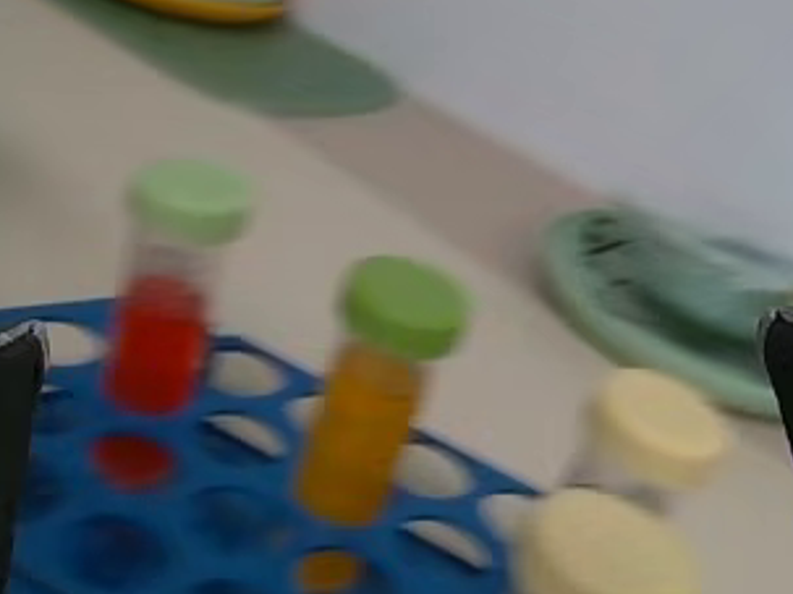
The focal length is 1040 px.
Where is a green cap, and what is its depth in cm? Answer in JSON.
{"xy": [404, 304], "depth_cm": 26.0}
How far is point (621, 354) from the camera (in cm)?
51.2
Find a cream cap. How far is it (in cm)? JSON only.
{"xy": [605, 571], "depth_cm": 19.5}
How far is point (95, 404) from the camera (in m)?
0.307
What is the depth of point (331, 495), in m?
0.290
